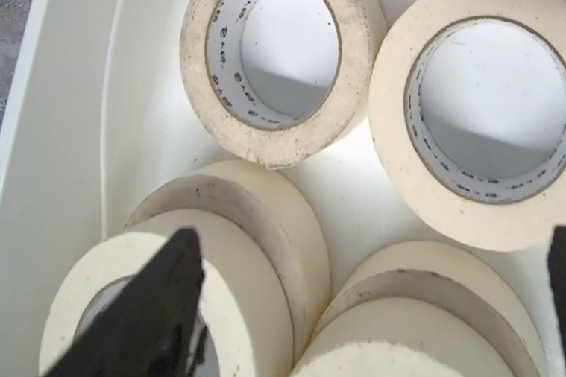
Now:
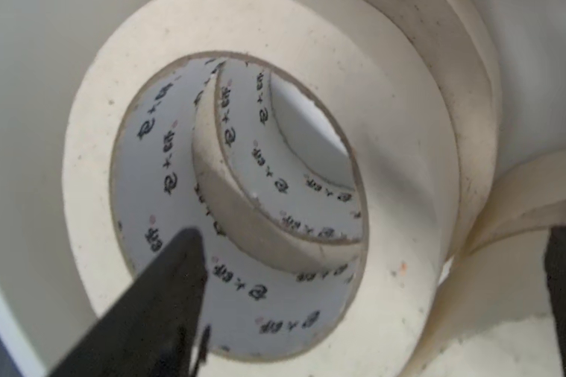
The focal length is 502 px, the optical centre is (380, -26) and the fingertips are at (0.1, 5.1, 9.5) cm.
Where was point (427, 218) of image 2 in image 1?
[245, 334]
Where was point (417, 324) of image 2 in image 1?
out of view
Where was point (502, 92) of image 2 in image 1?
[321, 231]
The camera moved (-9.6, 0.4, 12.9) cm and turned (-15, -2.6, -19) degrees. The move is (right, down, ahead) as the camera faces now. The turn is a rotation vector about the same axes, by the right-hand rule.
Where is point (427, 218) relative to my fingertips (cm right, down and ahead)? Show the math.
Match in image 1: (245, 334)
Lens distortion: small
Without the rotation = (245, 334) rotated by (15, 2.6, 19) degrees = (209, 113)
Parallax in x = 209 - 427 = -218 px
Pixels from centre = 209 - 380 = -171 px
Depth = (focal length · move right - pixels from centre · move ahead) / parallax = (502 · (-9.6) - (-171) · 12.9) / (-218) = (-4819.2 - (-2205.9)) / (-218) = -2613.3 / (-218) = 12.0 cm
Right of the camera ≈ 1.1 cm
Down from the camera ≈ 5.5 cm
From the fingertips = (right, down, depth) - fingertips = (1.1, 5.5, 12.0) - (0.1, 5.1, 9.5) = (1.0, 0.4, 2.5) cm
Would closing now pinch that exact spot? no
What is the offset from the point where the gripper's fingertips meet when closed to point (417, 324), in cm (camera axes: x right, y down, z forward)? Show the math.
Match in image 1: out of view, so can't triangulate
Estimated depth ≈ 12.3 cm
Right of the camera ≈ 0.9 cm
Down from the camera ≈ 8.0 cm
From the fingertips = (right, down, depth) - fingertips = (0.9, 8.0, 12.3) - (0.1, 5.1, 9.5) = (0.8, 2.9, 2.8) cm
Would closing now pinch that exact spot? no
